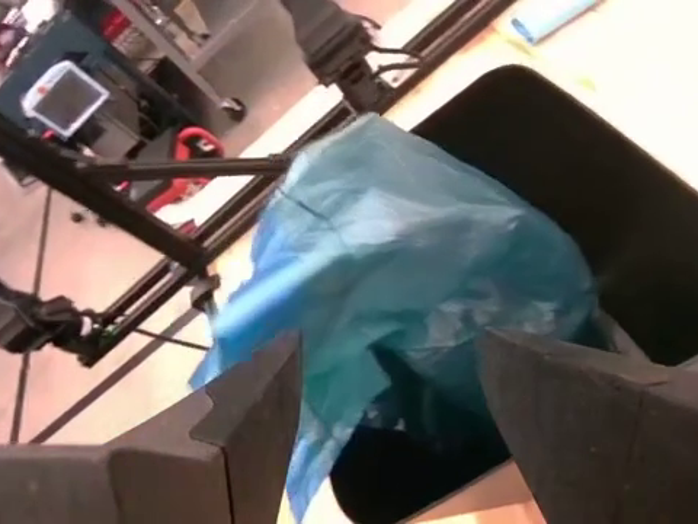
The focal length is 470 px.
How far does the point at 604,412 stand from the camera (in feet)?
0.216

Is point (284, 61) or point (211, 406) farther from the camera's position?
point (284, 61)

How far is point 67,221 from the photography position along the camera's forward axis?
3.372 m

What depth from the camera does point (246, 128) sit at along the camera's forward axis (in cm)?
248.5

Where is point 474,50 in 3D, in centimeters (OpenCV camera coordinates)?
(17.5, -29.4, 65.2)

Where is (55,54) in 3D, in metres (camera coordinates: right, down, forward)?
(-1.351, -0.955, 2.140)

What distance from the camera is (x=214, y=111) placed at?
9.070ft

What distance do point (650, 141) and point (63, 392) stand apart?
2.669 metres

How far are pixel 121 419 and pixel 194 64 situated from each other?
1764 millimetres

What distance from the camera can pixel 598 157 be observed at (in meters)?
0.252

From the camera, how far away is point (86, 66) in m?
2.257

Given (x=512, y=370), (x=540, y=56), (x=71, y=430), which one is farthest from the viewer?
(x=71, y=430)

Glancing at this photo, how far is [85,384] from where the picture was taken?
2.257 metres

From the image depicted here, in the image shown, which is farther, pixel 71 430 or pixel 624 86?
pixel 71 430

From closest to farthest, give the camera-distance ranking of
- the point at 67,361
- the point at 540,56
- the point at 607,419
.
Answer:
1. the point at 607,419
2. the point at 540,56
3. the point at 67,361

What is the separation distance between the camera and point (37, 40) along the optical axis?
2.061m

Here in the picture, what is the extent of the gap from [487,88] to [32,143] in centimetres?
52.7

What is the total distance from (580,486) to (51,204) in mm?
4396

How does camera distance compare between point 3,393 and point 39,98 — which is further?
point 3,393

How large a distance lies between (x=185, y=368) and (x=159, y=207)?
0.737 m

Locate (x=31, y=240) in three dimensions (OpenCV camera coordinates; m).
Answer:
(-2.419, -0.160, 3.528)

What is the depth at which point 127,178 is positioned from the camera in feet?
1.997

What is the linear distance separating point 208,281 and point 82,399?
191.1 centimetres
